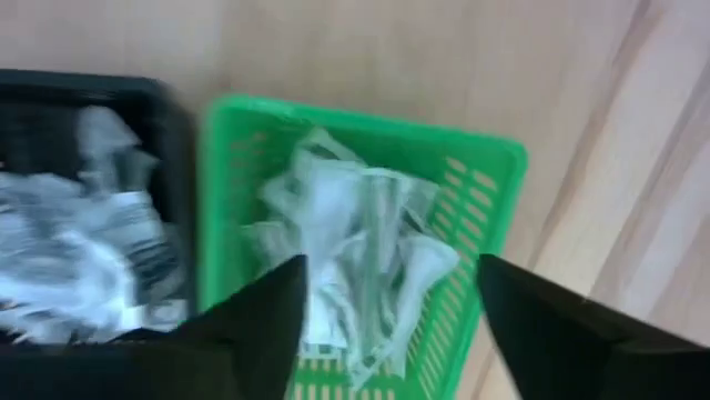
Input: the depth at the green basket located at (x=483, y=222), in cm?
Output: 14 centimeters
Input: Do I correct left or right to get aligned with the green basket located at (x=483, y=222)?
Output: Right
